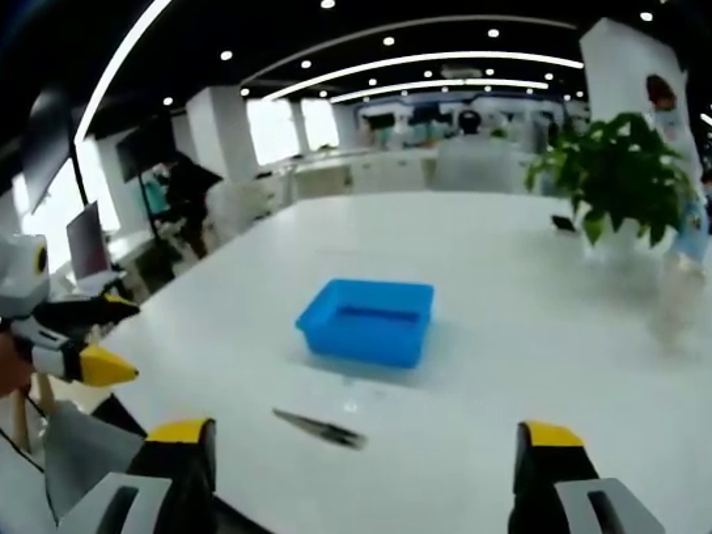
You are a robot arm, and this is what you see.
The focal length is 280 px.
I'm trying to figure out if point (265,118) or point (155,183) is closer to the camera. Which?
point (155,183)
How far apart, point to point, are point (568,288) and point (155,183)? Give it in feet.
7.0 ft
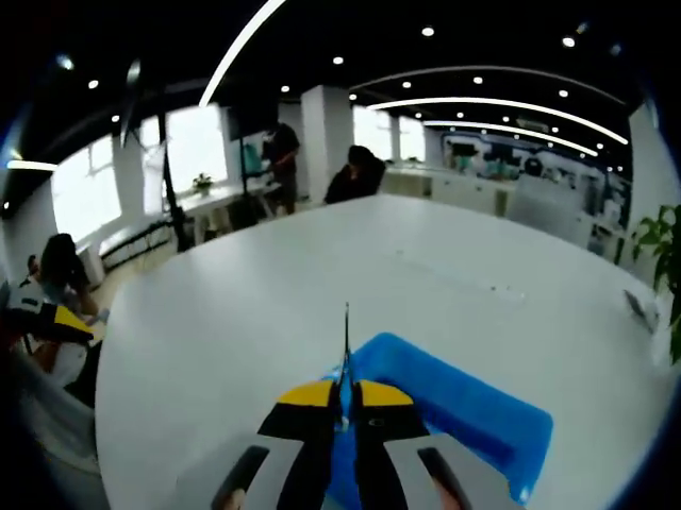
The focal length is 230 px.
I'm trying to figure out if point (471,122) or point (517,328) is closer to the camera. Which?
point (517,328)
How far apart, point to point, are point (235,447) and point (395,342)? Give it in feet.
0.5 ft
